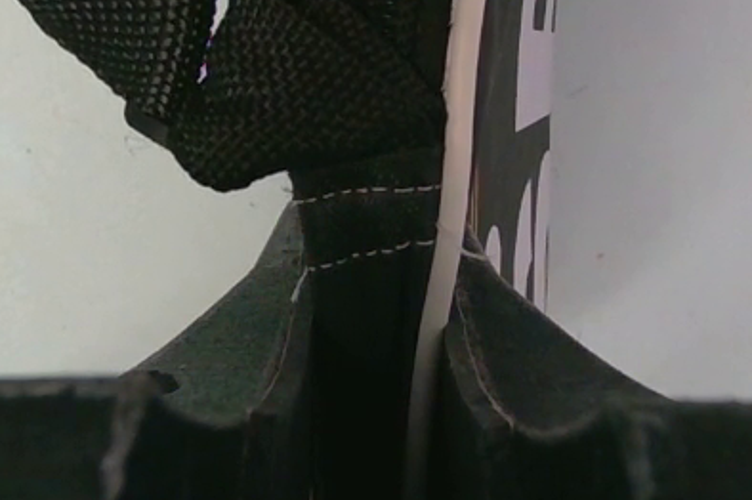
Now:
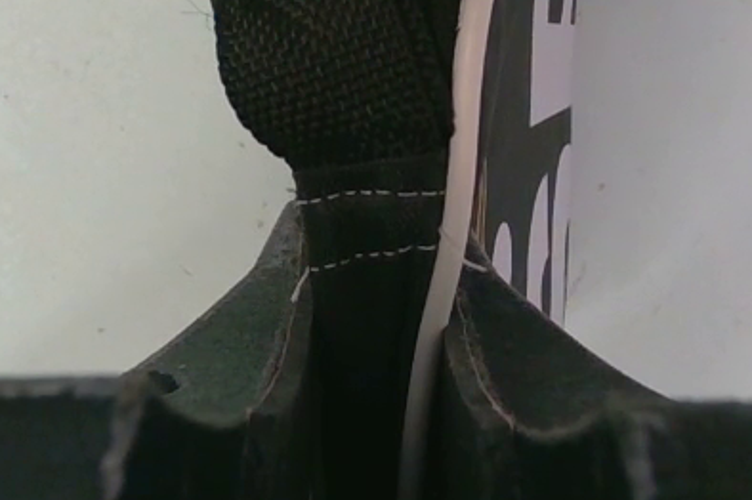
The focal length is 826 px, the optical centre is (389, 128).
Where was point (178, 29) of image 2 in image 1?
hidden
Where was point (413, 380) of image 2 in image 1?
moved
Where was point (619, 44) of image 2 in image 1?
[622, 118]
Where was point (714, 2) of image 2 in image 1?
[716, 80]
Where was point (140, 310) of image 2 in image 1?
hidden
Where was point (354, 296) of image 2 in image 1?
on the gripper
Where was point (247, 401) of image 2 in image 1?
on the gripper
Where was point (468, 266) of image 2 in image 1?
on the gripper
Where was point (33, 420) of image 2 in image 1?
on the gripper
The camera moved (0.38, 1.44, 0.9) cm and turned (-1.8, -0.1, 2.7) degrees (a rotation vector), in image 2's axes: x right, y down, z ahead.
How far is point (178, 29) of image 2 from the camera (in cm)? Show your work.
Match in image 1: hidden, so can't triangulate
Estimated depth: about 26.9 cm
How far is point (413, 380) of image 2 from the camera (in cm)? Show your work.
Match in image 1: it moved, so can't triangulate
Estimated depth: about 9.2 cm
